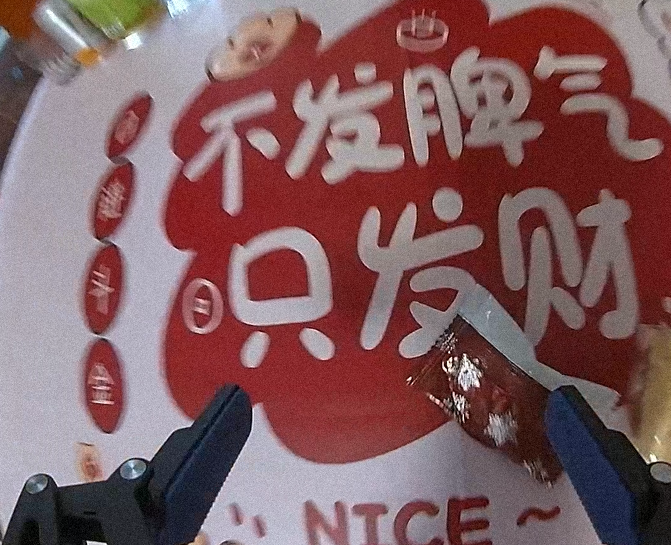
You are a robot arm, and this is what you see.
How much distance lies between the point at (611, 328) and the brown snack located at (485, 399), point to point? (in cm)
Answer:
They're about 6.7 cm apart.
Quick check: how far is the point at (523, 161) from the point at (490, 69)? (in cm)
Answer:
I get 6.5 cm.
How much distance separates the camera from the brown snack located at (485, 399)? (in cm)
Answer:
It's about 14.9 cm away.
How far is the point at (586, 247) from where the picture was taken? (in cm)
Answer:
About 15.3 cm.
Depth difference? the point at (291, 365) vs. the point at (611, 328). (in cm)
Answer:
Just about 4.3 cm.
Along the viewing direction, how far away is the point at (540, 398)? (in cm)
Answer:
Close to 13.6 cm.
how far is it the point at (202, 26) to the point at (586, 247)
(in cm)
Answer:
About 33.9 cm.
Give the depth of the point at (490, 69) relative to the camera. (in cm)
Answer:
About 18.8 cm from the camera.
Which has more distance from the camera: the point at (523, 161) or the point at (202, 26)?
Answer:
The point at (202, 26).
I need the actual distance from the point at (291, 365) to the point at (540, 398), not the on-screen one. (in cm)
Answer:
Around 11.4 cm, point to point.
